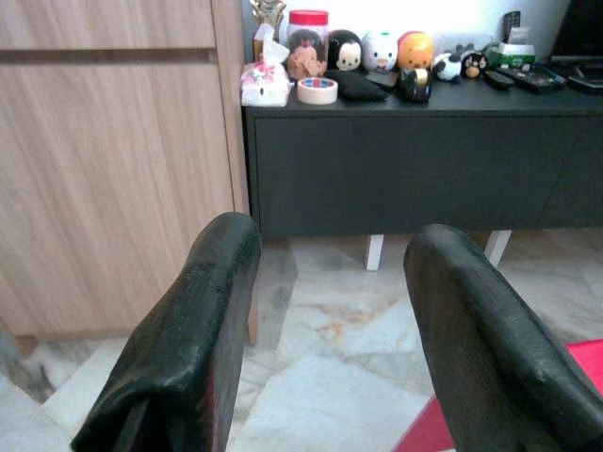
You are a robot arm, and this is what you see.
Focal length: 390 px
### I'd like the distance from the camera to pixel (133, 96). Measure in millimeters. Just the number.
593

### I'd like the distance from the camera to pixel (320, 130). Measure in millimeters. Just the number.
845

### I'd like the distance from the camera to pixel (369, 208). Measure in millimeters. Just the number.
975

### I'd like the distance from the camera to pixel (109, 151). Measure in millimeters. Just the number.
644

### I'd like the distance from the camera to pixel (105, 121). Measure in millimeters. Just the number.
614

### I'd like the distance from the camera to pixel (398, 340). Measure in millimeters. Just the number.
1026

